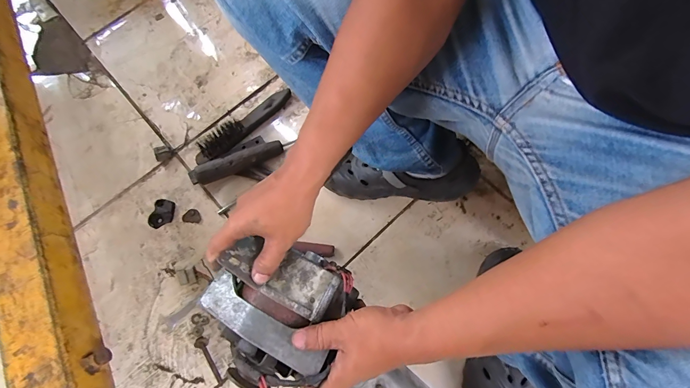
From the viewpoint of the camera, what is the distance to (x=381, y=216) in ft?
2.048

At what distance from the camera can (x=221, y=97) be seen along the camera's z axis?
731 millimetres

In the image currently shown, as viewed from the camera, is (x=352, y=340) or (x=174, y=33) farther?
(x=174, y=33)

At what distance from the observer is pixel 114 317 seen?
57.2 cm

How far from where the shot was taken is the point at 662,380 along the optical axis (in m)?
0.193

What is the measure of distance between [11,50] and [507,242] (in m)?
0.965

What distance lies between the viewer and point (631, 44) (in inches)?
8.28

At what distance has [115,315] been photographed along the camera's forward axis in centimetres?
57.4

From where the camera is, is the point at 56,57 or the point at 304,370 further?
the point at 56,57

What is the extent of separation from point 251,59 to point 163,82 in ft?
0.655

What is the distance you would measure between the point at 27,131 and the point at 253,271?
482mm

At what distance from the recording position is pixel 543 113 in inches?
11.98

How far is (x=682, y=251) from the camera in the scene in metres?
0.179

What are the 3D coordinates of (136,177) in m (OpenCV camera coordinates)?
(-0.414, -0.033, 0.664)

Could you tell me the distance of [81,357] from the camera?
421 millimetres

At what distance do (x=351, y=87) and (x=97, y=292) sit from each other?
0.592 metres

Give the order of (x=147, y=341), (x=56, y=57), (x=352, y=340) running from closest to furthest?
(x=352, y=340) → (x=147, y=341) → (x=56, y=57)

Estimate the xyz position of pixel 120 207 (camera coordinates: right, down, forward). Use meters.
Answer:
(-0.434, 0.025, 0.645)

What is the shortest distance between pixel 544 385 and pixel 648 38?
0.993ft

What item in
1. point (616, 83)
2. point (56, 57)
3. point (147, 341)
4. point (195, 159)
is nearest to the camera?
point (616, 83)

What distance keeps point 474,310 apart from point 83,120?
82.7 cm

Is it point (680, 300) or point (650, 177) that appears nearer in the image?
point (680, 300)

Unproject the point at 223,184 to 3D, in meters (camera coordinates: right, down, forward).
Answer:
(-0.237, -0.019, 0.653)
